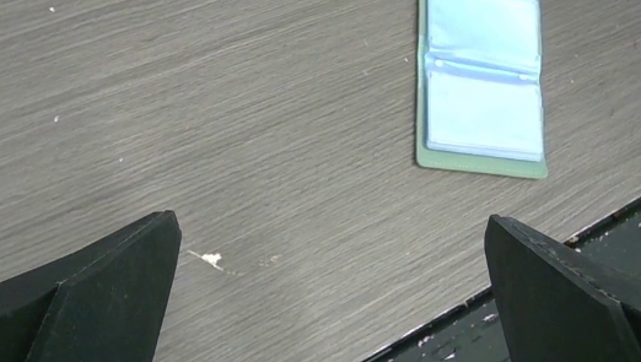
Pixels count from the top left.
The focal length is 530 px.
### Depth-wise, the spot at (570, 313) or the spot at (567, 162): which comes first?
the spot at (570, 313)

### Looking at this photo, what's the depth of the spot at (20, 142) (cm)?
31.9cm

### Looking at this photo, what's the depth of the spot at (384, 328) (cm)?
34.9cm

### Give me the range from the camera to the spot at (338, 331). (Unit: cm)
34.2cm

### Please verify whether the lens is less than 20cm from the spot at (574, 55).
nope

